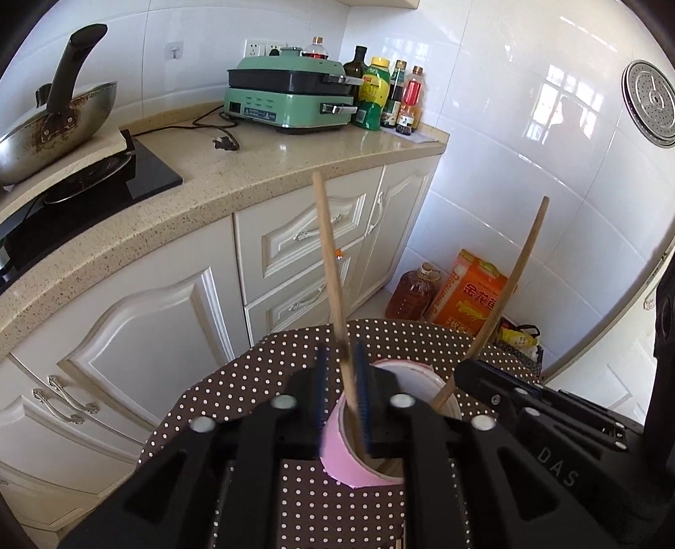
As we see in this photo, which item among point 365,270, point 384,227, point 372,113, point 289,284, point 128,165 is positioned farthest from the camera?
point 365,270

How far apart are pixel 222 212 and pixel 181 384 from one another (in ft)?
1.317

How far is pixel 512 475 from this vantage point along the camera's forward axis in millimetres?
42

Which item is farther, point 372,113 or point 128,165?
point 372,113

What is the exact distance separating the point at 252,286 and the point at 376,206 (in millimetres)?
424

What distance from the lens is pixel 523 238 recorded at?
2.694ft

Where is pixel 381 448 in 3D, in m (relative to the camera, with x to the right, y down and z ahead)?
(0.012, 0.048, 0.061)

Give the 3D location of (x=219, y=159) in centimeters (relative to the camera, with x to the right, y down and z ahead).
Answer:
(-21.0, -20.5, 40.6)

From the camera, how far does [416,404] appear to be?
7.1 cm

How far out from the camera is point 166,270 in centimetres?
31.8

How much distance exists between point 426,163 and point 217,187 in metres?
0.748

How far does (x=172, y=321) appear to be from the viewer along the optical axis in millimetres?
376

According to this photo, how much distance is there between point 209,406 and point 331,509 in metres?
0.153

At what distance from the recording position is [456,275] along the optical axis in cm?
100.8

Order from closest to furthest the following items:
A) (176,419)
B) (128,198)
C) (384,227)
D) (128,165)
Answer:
(176,419) → (128,198) → (128,165) → (384,227)

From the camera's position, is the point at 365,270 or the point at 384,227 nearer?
the point at 384,227

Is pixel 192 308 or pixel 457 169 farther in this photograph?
pixel 457 169

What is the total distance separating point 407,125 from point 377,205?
1.115ft

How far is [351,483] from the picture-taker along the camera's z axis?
0.169 meters

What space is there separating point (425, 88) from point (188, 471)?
1.143 meters

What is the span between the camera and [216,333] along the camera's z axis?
492 mm

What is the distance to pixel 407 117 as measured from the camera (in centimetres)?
77.0

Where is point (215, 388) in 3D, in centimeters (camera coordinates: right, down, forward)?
(-12.5, 11.6, 23.3)
